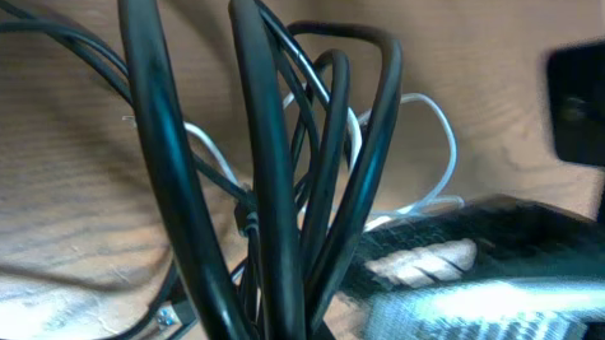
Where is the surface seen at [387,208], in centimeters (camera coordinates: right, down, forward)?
(6.7, 3.1, 33.2)

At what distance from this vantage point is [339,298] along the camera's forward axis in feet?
0.949

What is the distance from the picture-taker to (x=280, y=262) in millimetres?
64

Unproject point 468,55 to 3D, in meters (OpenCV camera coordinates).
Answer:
(0.163, -0.113, 0.427)

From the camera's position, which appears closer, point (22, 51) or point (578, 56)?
point (578, 56)

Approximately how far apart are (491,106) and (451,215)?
34.7cm

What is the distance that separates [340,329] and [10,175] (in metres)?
0.222

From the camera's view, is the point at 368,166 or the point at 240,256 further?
the point at 240,256

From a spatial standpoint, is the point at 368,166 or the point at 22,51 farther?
the point at 22,51

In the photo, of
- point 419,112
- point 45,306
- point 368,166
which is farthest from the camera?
point 419,112

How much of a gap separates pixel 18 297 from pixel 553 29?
658mm

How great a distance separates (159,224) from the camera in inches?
8.27

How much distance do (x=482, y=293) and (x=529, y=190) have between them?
459 mm

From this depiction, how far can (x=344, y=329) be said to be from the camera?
291 mm

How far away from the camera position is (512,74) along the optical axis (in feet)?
1.609

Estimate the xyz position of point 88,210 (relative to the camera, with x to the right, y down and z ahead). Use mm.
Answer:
(-101, 19, 188)

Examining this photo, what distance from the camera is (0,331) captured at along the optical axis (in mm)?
161

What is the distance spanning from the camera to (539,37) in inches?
21.55

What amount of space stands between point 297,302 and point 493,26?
484 millimetres

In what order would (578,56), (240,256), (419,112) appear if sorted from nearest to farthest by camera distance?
(578,56) → (240,256) → (419,112)

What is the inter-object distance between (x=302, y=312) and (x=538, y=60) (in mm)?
580

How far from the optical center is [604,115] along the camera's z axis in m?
0.138

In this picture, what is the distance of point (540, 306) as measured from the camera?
100 millimetres
